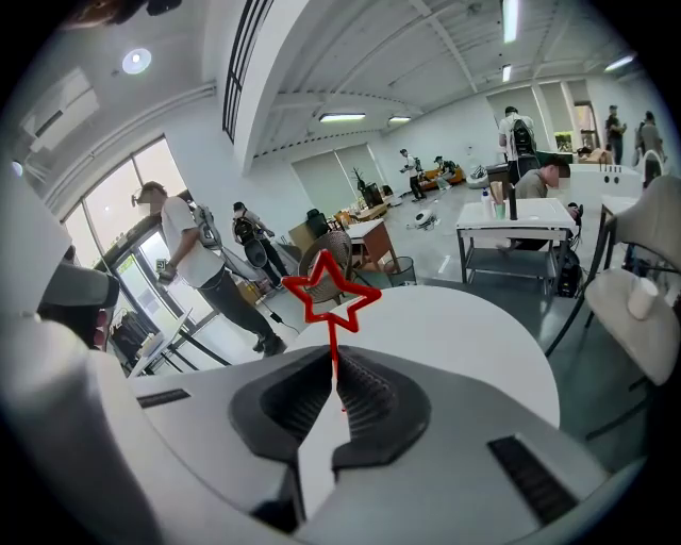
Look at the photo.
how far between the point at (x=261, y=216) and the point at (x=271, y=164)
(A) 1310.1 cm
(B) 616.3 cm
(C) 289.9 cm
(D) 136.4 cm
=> D
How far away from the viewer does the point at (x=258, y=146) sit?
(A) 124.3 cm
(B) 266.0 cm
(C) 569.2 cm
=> B
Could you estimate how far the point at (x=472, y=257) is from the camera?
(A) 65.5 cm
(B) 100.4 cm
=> B
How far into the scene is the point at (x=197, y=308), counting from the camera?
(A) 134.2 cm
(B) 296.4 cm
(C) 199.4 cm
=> B
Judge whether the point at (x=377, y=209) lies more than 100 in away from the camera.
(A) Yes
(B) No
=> A
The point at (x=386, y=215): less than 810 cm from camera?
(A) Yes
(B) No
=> A
